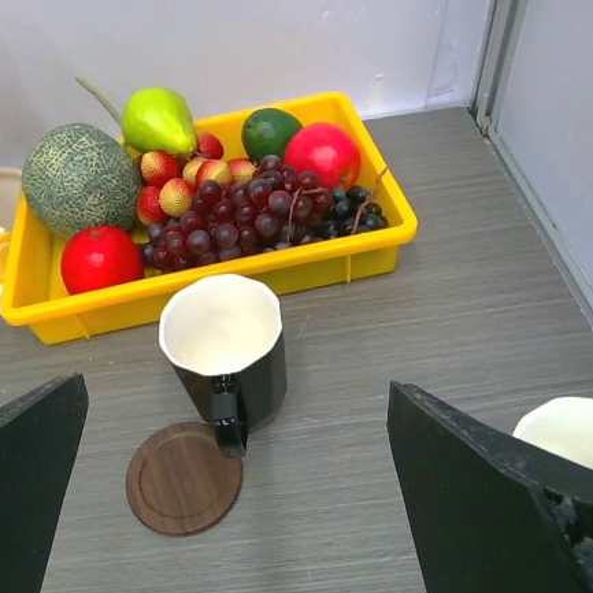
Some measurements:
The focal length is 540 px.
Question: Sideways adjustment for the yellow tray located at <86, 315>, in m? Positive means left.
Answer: +0.138

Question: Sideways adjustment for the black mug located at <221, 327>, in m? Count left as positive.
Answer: +0.014

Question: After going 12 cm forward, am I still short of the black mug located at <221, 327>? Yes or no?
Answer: yes

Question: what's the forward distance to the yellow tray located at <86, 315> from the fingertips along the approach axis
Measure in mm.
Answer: 234

